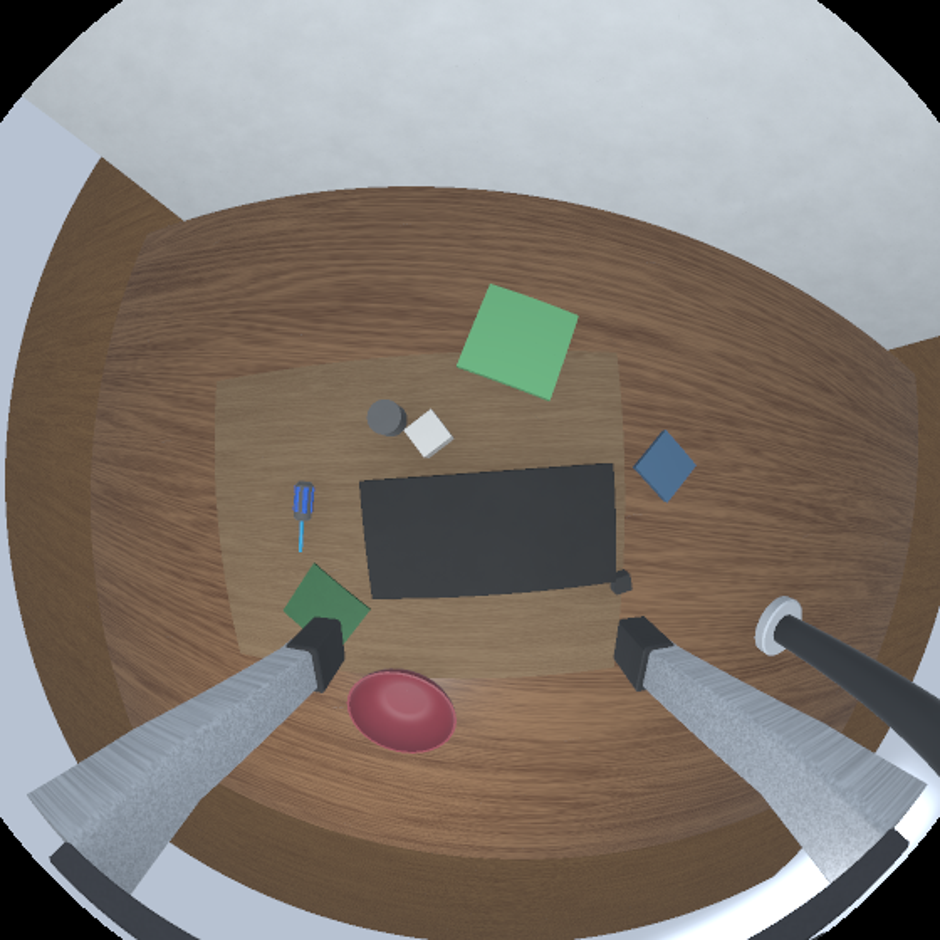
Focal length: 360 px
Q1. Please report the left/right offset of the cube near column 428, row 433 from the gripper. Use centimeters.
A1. left by 4.6 cm

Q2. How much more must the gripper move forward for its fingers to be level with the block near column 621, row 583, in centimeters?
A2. approximately 24.6 cm

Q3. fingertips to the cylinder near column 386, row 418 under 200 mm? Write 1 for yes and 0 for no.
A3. 0

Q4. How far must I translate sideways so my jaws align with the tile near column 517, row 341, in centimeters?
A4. right by 4.6 cm

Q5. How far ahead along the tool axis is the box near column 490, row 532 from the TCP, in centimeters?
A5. approximately 24.1 cm

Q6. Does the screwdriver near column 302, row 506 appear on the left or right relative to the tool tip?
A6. left

